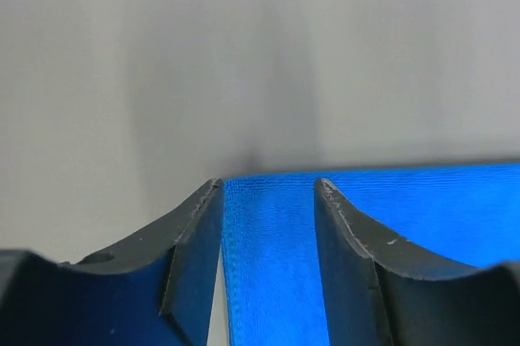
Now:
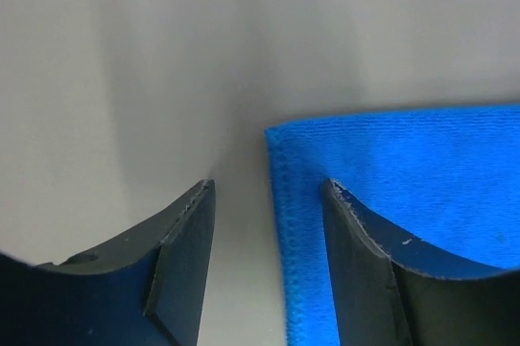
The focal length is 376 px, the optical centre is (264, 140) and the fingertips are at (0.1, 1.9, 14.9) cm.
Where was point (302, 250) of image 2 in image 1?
[243, 284]
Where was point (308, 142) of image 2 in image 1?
[247, 194]
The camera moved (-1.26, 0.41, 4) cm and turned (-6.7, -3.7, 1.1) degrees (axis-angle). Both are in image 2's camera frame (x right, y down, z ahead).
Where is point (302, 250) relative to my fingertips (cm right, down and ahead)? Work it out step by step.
Same point in image 1: (243, 284)
Lens distortion: small
With the camera's turn undone = (243, 284) rotated by (6.7, 3.7, -1.1) degrees = (270, 236)
Shift in x = 270 - 302 = -32 px
Pixels from centre = 270 - 264 = 6 px
Depth = (focal length * move right - pixels from centre * move ahead) / shift = (376 * (-1.26) - 6 * 4) / (-32) = (-473.76 - 24) / (-32) = -497.76 / (-32) = 15.6 cm
Right of the camera = (x - centre x) * depth / focal length = (302 - 264) * 15.6 / 376 = 1.6 cm
Down from the camera = (y - centre y) * depth / focal length = (250 - 140) * 15.6 / 376 = 4.6 cm
From the fingertips = (right, down, depth) - fingertips = (1.6, 4.6, 15.6) - (0.1, 1.9, 14.9) = (1.5, 2.7, 0.7) cm
Would closing now pinch that exact spot? no
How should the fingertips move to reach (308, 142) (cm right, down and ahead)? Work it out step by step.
Same point in image 1: (247, 194)
Lens distortion: small
With the camera's turn undone = (247, 194) rotated by (6.7, 3.7, -1.1) degrees = (272, 150)
Shift in x = 272 - 308 = -36 px
Pixels from centre = 272 - 264 = 8 px
Depth = (focal length * move right - pixels from centre * move ahead) / shift = (376 * (-1.26) - 8 * 4) / (-36) = (-473.76 - 32) / (-36) = -505.76 / (-36) = 14.0 cm
Right of the camera = (x - centre x) * depth / focal length = (308 - 264) * 14.0 / 376 = 1.6 cm
Down from the camera = (y - centre y) * depth / focal length = (142 - 140) * 14.0 / 376 = 0.1 cm
From the fingertips = (right, down, depth) - fingertips = (1.6, 0.1, 14.0) - (0.1, 1.9, 14.9) = (1.5, -1.8, -0.9) cm
Would closing now pinch that exact spot? maybe
